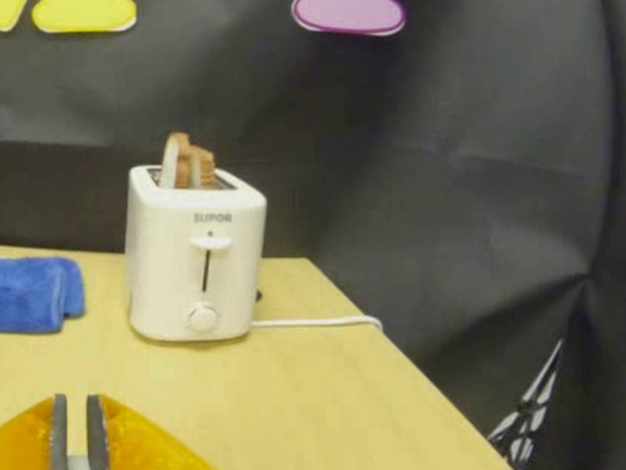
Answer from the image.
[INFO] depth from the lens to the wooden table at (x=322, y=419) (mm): 398
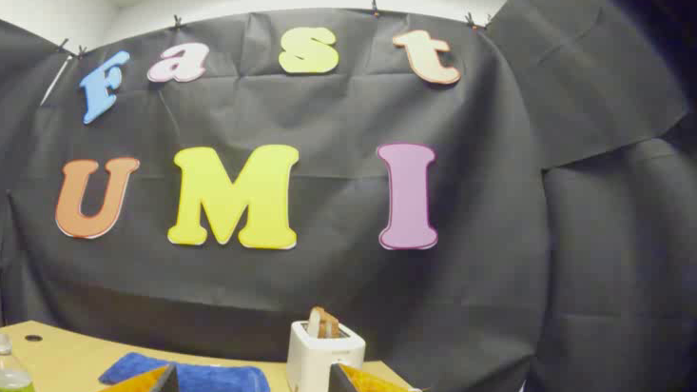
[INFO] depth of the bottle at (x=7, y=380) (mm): 109
